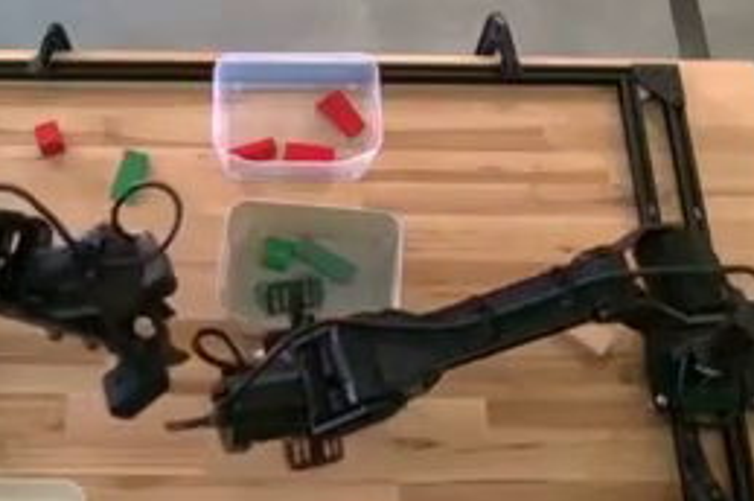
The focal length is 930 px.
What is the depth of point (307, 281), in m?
0.849
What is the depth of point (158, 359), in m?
0.798
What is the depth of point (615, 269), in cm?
65.9
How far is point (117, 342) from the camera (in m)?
0.822
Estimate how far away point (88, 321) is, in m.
0.793
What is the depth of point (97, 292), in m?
0.701
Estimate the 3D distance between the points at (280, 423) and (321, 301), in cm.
15.9
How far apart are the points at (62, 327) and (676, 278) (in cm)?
49.0
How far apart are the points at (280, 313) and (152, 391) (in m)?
0.138
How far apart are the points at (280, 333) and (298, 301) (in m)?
0.035
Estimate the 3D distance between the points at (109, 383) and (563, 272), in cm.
39.0
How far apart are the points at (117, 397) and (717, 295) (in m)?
0.481
